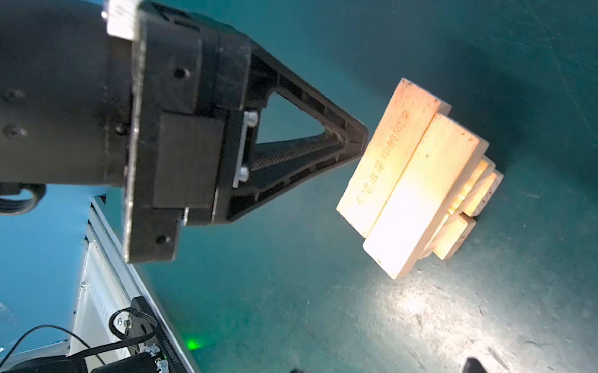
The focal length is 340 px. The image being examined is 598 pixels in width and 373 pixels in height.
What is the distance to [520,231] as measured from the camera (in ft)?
0.509

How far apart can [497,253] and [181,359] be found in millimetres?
373

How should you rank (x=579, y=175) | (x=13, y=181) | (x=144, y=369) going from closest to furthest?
1. (x=13, y=181)
2. (x=579, y=175)
3. (x=144, y=369)

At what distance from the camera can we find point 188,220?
0.380 ft

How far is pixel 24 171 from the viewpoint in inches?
4.47

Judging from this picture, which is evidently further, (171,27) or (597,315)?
(597,315)

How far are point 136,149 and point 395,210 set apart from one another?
0.110 metres

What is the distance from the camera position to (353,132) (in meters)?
0.155

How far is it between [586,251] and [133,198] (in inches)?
7.04

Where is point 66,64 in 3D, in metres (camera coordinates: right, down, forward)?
(-0.058, -0.030, 0.103)

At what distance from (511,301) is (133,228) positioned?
0.168m

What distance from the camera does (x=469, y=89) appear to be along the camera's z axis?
0.577ft

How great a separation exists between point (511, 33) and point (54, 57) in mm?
185

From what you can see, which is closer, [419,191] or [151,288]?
[419,191]

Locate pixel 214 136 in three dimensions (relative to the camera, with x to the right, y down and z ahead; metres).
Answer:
(-0.022, -0.013, 0.103)

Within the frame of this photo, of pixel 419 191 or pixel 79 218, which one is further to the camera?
pixel 79 218

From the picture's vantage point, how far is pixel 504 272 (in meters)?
0.161

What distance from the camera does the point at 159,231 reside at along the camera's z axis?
0.355ft

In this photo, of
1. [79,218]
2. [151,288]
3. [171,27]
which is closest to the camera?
[171,27]

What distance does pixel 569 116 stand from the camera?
0.140 metres

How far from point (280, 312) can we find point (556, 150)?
0.761 ft

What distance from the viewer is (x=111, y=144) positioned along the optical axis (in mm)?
113

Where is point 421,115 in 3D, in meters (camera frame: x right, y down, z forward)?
(0.058, -0.031, 0.152)
